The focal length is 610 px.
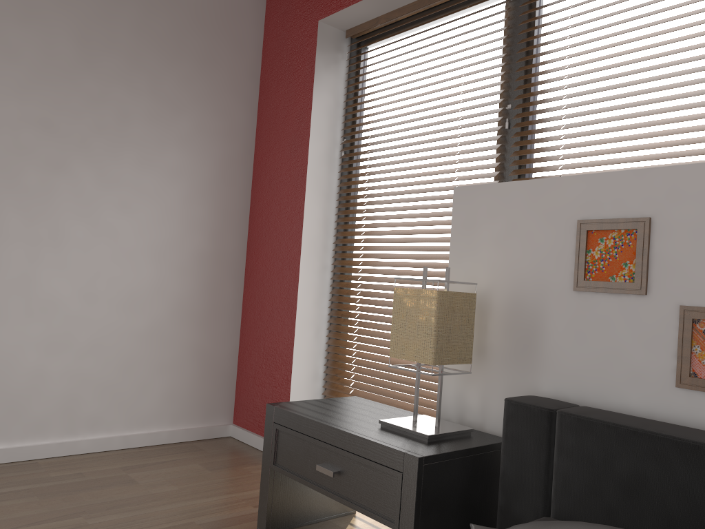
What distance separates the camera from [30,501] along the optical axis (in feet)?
7.04

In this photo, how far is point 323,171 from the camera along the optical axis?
298cm

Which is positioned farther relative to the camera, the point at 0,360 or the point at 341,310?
the point at 341,310

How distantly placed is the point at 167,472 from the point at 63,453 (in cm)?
51

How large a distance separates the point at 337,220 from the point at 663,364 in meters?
1.76

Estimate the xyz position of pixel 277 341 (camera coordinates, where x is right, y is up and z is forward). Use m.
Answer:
(-0.37, -0.38, 3.00)

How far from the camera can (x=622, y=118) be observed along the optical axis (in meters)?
1.93

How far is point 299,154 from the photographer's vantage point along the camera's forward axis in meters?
2.98

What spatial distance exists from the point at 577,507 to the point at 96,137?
7.98 feet

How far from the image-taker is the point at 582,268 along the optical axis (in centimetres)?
170

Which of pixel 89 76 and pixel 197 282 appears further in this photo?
pixel 197 282

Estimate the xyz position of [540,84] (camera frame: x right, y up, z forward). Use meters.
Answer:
(0.67, 0.64, 2.17)

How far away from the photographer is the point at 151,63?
2.92 metres

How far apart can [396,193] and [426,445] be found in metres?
1.32

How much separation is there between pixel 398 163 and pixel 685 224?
137cm

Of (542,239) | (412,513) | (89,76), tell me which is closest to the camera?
(412,513)

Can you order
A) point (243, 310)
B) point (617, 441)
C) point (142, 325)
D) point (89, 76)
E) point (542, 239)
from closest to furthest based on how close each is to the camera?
point (617, 441) → point (542, 239) → point (89, 76) → point (142, 325) → point (243, 310)

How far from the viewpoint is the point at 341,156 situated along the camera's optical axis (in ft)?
10.0

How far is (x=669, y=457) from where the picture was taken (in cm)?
132

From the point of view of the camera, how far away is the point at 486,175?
2334 mm

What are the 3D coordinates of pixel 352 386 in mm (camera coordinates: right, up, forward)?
(2, -558, 2806)

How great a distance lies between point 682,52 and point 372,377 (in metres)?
1.72

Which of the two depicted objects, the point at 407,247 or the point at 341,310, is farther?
the point at 341,310
